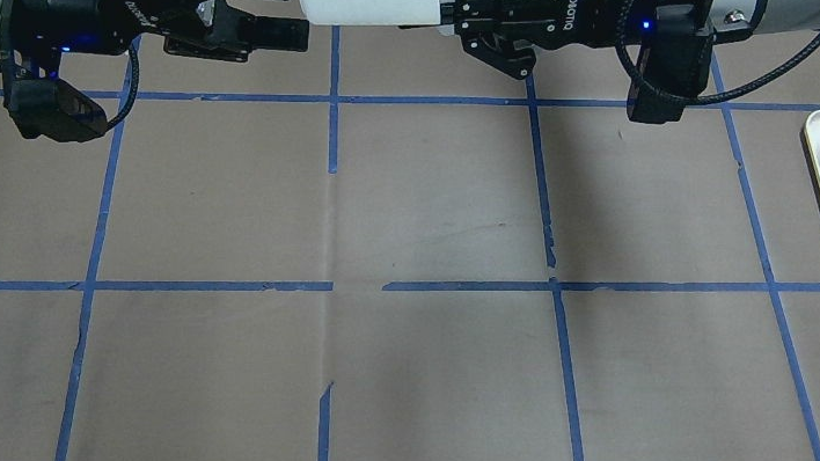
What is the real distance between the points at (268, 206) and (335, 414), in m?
0.240
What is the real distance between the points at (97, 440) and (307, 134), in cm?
38.9
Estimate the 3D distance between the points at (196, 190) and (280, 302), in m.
0.166
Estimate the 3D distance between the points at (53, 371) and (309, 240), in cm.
28.4
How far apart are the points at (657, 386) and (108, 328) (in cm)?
55.9
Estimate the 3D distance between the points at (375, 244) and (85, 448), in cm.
34.5
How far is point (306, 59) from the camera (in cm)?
99.4
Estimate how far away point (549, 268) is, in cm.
87.2
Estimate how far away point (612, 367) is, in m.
0.825
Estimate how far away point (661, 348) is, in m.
0.834
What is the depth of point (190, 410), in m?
0.782
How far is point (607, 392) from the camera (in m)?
0.806
